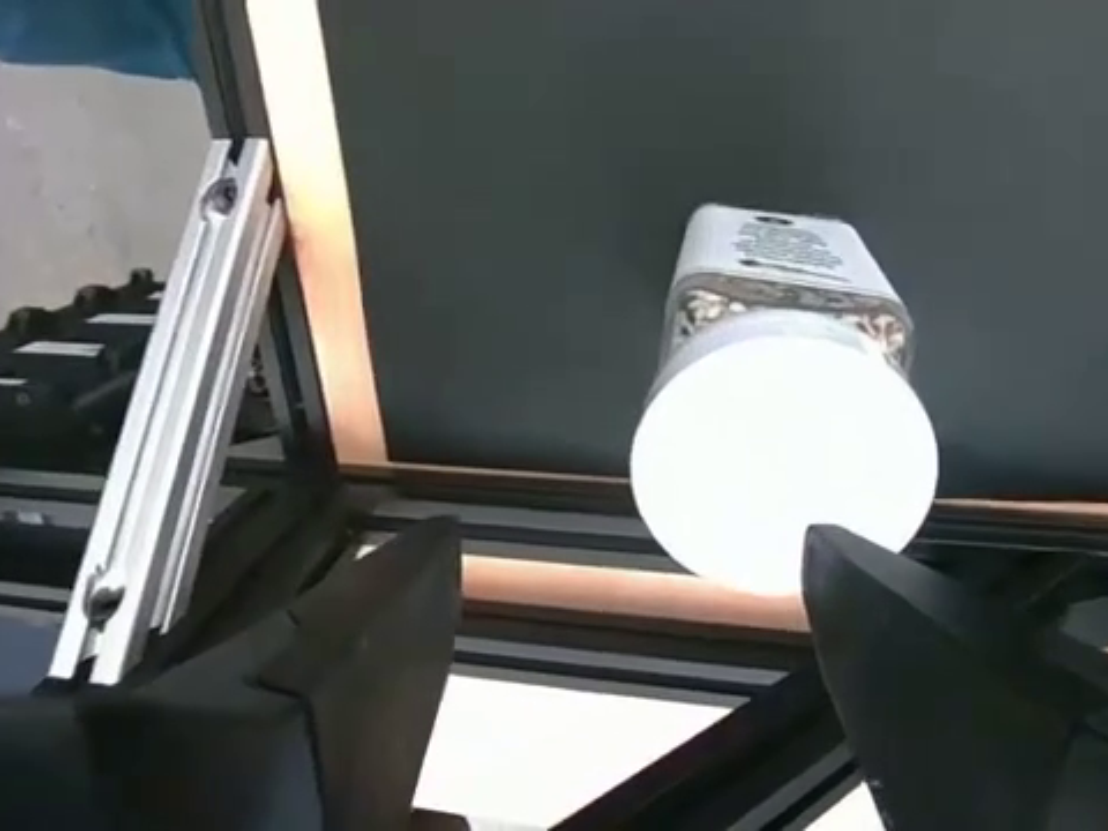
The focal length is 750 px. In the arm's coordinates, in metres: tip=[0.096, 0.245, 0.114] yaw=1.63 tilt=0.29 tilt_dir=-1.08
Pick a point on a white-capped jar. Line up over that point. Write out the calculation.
White-capped jar: at (783, 395)
Spot straight below the gripper: (648, 520)
Offset right in the picture ≈ 0.017 m
Offset up in the picture ≈ 0.021 m
Picture right, in the arm's axes = (cos(yaw), sin(yaw)) = (cos(1.63), sin(1.63)) = (-0.059, 0.998)
Picture up, in the arm's axes = (-sin(yaw), cos(yaw)) = (-0.998, -0.059)
Move = offset right × picture right + offset up × picture up = 0.017 × (-0.059, 0.998) + 0.021 × (-0.998, -0.059) = (-0.022, 0.016) m
Target = tip + move = (0.096, 0.245) + (-0.022, 0.016) = (0.074, 0.261) m
Length of the move = √((-0.022)² + 0.016²) = 0.027 m
Lined up already (within 0.02 m)? 0.027 ≥ 0.02, so no
